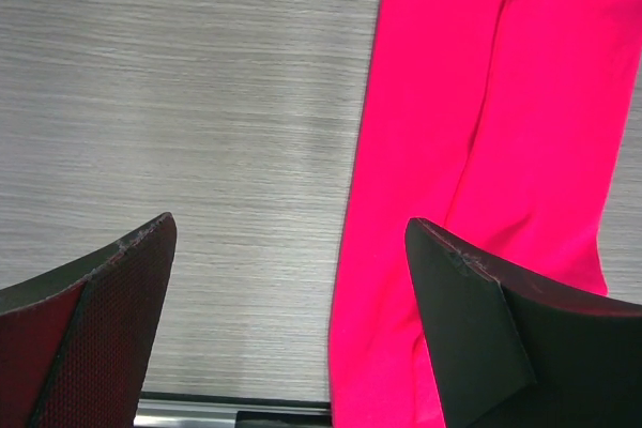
Q: distance from fingertips to the red cloth seen at (510, 29)? (in inches) No need to be exact. Leave out the unit.
A: 10
